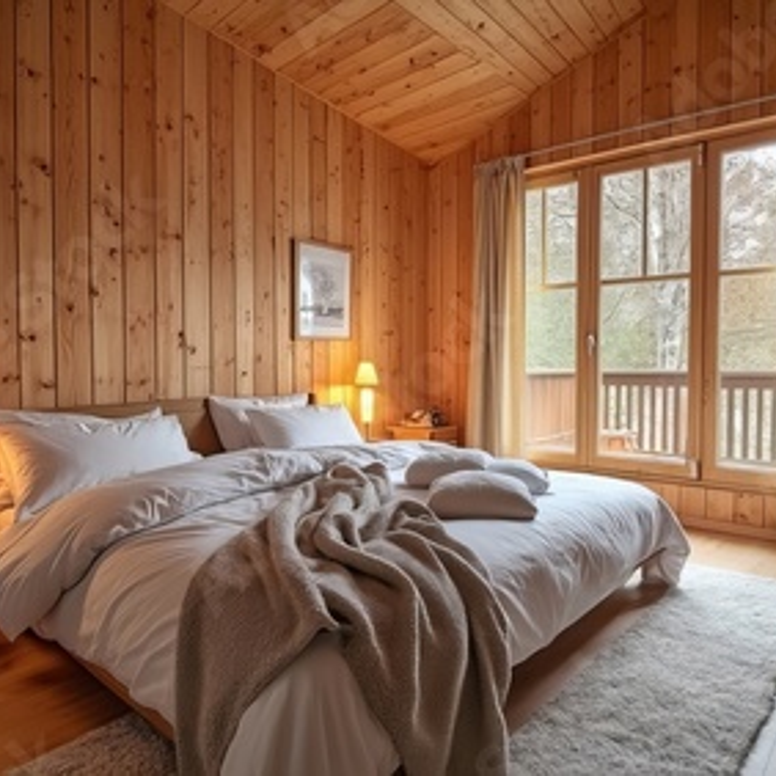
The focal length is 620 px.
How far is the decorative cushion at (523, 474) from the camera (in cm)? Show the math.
Opposite edges: (492, 459), (548, 489)
Real size ≈ 24.7 cm
Size in the image = √((548 − 492)² + (489 − 459)²) = 64 px
Distance from the camera = focal length × real size / size in the image = 620 × 24.7 / 64 = 239.3 cm
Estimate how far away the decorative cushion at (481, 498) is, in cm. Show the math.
Opposite edges: (426, 495), (533, 496)
Real size ≈ 35.3 cm
Size in the image = √((533 − 426)² + (496 − 495)²) = 107 px
Distance from the camera = focal length × real size / size in the image = 620 × 35.3 / 107 = 204.5 cm
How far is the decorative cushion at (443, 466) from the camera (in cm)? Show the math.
Opposite edges: (404, 484), (489, 454)
Real size ≈ 34.9 cm
Size in the image = √((489 − 404)² + (484 − 454)²) = 90 px
Distance from the camera = focal length × real size / size in the image = 620 × 34.9 / 90 = 240.4 cm
